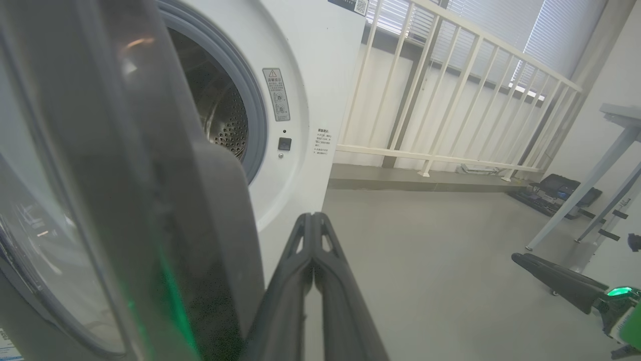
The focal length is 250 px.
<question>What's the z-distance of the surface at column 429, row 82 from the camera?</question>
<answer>approx. 1.4 m</answer>
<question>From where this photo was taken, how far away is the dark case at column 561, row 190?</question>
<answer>approx. 1.9 m</answer>
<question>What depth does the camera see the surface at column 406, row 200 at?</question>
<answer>approx. 1.5 m</answer>
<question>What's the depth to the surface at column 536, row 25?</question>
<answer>approx. 1.3 m</answer>
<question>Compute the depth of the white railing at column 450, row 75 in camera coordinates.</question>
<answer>approx. 1.3 m</answer>
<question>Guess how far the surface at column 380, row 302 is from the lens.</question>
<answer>approx. 0.7 m</answer>
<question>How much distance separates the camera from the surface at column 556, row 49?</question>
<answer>approx. 1.5 m</answer>
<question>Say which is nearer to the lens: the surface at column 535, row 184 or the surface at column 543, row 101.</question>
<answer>the surface at column 543, row 101</answer>
